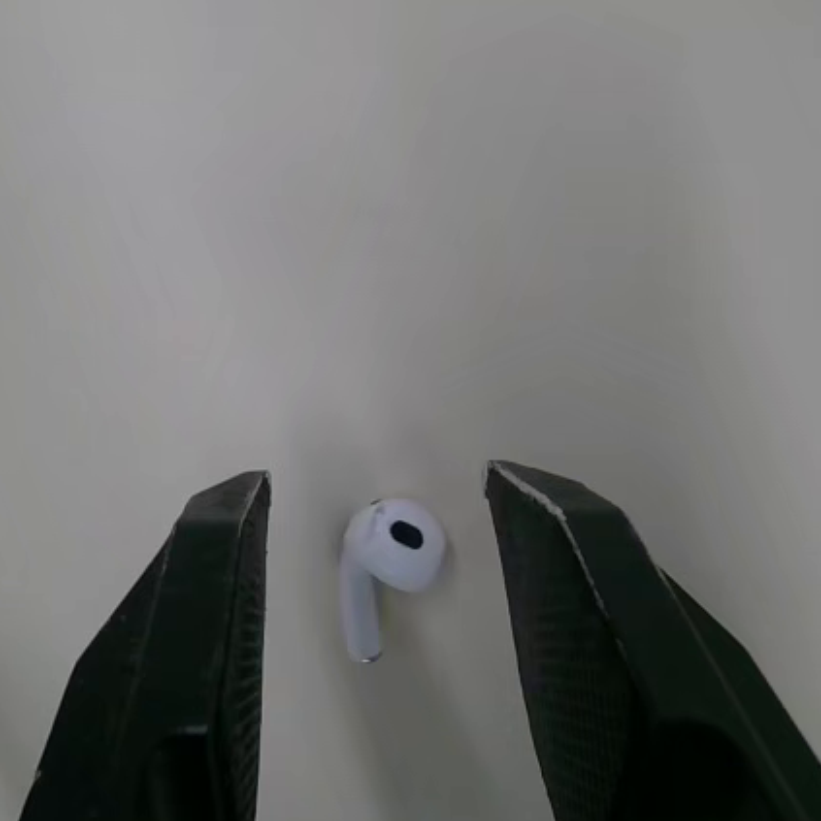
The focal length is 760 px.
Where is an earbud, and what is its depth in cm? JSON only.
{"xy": [396, 540], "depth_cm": 13.4}
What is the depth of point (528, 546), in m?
0.084
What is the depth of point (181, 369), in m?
0.140
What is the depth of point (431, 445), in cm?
13.3
